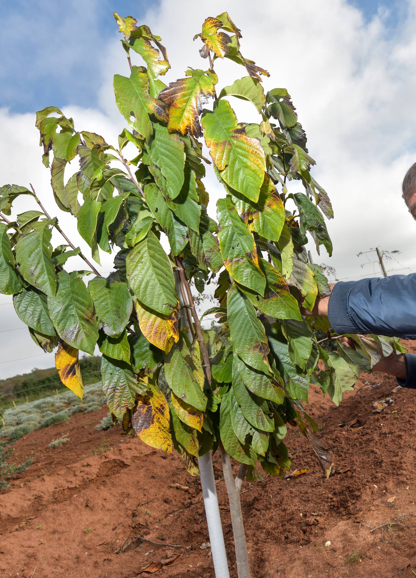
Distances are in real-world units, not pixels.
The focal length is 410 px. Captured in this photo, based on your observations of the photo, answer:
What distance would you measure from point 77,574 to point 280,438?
8.30ft

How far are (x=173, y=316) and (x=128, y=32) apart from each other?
2.54ft

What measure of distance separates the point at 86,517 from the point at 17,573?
71 centimetres

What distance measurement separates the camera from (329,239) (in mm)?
1280

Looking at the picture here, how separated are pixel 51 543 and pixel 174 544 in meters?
1.24

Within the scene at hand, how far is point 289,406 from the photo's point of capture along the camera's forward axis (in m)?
1.37

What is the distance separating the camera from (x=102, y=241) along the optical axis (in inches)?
43.1

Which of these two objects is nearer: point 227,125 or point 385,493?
point 227,125

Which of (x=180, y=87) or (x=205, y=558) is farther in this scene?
(x=205, y=558)

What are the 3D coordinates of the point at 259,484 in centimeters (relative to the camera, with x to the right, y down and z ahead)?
(44, 165, 343)

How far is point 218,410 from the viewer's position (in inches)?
54.3

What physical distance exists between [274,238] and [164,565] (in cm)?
252

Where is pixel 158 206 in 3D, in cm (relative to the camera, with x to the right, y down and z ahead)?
(-13, -21, 106)

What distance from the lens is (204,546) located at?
8.95 ft

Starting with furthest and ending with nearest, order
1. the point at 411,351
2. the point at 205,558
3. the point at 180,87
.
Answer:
the point at 411,351 > the point at 205,558 > the point at 180,87

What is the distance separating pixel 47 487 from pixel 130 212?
4.49m

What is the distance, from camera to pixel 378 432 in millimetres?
3537

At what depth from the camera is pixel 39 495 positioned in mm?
4469

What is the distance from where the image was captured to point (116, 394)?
116 cm

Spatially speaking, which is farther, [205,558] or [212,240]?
[205,558]

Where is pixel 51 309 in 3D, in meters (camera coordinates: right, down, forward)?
(-0.42, 0.06, 1.10)

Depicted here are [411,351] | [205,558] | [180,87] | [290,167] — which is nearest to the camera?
[180,87]

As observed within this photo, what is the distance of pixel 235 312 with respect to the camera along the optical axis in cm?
105
